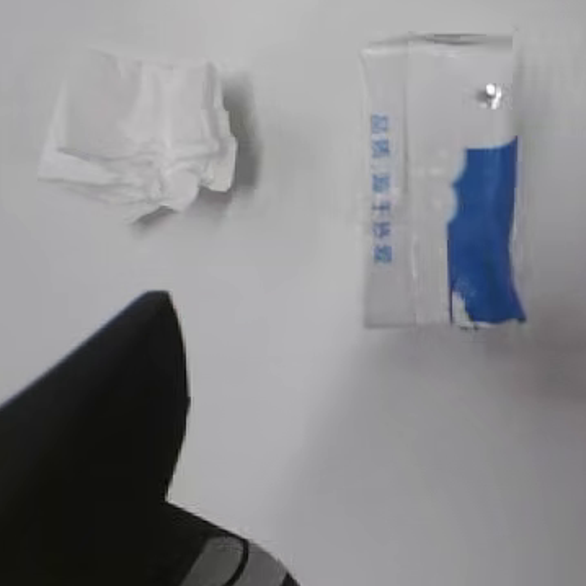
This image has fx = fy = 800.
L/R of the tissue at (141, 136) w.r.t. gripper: Left.
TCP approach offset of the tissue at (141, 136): 13.4 centimetres.
